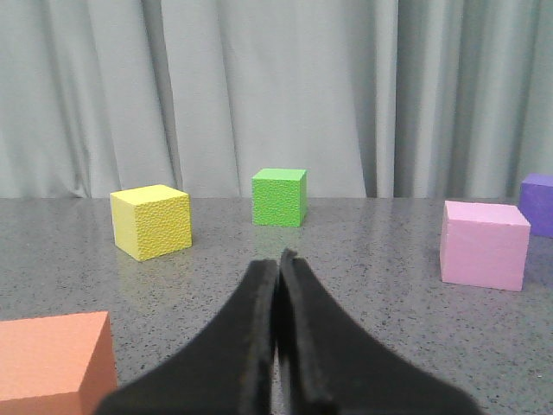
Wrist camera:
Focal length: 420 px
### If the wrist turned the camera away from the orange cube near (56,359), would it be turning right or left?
right

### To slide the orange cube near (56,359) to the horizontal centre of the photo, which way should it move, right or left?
right

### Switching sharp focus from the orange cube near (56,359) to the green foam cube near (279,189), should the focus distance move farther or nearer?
farther

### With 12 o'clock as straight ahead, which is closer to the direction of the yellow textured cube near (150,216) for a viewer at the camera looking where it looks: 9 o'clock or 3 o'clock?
9 o'clock

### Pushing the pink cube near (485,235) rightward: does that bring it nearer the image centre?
no

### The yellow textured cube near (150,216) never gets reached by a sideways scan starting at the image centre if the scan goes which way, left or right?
right

